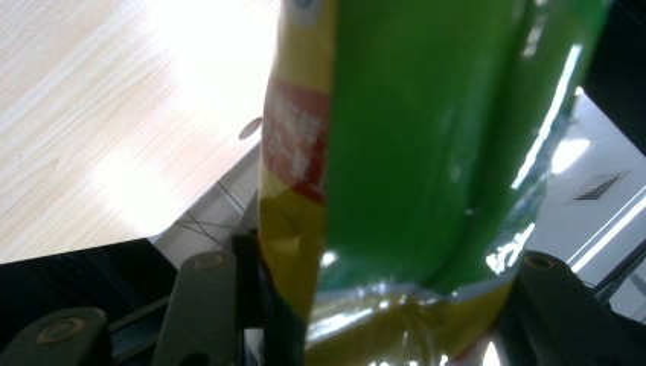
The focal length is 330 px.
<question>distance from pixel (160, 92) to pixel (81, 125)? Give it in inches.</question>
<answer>Around 2.9 inches.</answer>
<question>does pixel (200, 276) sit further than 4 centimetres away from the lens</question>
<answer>Yes.</answer>
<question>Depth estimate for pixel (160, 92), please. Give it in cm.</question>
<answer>Around 32.0 centimetres.</answer>
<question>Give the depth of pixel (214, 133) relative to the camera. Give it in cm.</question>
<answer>Around 50.8 centimetres.</answer>
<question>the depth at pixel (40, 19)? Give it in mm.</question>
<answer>Around 183 millimetres.</answer>
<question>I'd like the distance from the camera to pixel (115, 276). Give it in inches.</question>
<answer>Around 60.0 inches.</answer>
